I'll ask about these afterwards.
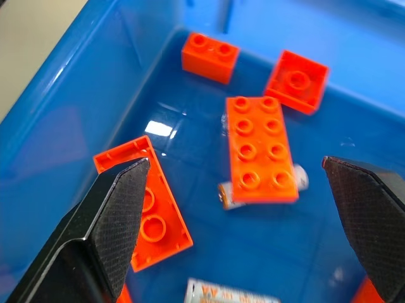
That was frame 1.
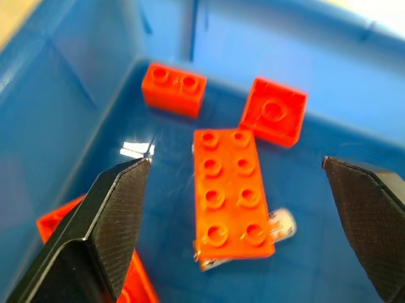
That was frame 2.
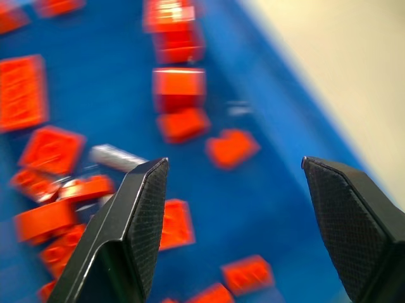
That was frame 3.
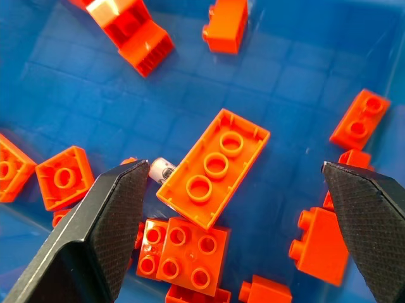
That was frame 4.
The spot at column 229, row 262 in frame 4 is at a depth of 5.5 inches.
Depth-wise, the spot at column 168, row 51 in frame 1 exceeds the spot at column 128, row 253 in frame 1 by 3.8 inches.
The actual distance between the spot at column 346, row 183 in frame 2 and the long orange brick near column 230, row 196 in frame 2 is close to 2.0 inches.
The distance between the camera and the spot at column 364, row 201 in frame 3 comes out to 2.6 inches.
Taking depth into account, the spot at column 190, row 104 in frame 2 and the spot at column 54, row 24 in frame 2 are 3.0 inches apart.
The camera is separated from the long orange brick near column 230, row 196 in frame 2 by 4.7 inches.
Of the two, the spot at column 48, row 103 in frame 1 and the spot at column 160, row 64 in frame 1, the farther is the spot at column 160, row 64 in frame 1.
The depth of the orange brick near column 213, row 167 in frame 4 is 5.2 inches.
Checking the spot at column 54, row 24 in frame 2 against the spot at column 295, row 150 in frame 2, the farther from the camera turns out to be the spot at column 295, row 150 in frame 2.
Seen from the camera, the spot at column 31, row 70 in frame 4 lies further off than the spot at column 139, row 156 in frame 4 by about 1.4 inches.
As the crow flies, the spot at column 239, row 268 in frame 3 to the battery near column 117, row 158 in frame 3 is 4.4 inches.
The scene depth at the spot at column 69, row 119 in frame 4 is 7.2 inches.
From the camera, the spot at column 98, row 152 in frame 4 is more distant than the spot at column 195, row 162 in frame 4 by 1.5 inches.
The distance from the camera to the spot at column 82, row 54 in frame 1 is 4.1 inches.
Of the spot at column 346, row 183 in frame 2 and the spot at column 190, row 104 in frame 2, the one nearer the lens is the spot at column 346, row 183 in frame 2.
